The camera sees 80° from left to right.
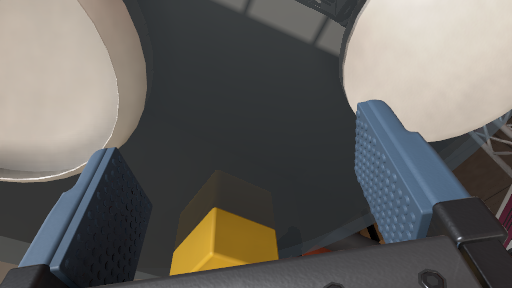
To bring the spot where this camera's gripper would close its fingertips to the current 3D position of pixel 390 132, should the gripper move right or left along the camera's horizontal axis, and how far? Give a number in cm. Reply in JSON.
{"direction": "right", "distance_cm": 4.8}

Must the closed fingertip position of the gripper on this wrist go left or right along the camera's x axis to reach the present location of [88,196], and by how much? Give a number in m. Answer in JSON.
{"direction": "left", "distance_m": 0.050}

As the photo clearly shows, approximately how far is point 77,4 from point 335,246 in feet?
3.25

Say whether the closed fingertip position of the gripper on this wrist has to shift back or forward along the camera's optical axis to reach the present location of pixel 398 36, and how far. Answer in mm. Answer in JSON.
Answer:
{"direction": "forward", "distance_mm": 196}

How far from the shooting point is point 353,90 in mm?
369

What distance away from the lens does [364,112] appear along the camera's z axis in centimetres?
11.0

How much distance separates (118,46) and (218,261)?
0.32 metres

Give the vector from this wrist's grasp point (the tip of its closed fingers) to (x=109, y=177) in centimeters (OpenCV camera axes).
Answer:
(-4.8, 0.6, -1.8)

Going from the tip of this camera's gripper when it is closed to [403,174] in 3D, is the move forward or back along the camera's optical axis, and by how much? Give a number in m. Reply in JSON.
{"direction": "back", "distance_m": 0.046}

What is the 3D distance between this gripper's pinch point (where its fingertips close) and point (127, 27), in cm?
23.6

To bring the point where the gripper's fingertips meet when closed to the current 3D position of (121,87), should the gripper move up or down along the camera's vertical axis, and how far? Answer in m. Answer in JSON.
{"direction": "up", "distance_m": 0.064}

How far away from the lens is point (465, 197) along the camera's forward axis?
76 millimetres

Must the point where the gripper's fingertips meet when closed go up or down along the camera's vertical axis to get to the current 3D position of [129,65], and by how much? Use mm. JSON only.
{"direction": "up", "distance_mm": 85}

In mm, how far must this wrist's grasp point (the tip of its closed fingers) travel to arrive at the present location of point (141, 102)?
260

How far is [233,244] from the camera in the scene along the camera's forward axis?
0.48 m

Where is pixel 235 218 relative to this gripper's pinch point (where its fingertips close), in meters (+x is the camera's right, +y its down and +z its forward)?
(-0.029, 0.118, 0.386)

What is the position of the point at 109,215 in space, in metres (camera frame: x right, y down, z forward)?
(-0.052, 0.025, 0.110)

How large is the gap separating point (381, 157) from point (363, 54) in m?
0.28

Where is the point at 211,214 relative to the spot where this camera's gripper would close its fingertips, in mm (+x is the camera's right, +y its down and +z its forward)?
(-67, 108, 371)

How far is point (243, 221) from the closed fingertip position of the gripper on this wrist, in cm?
41.2
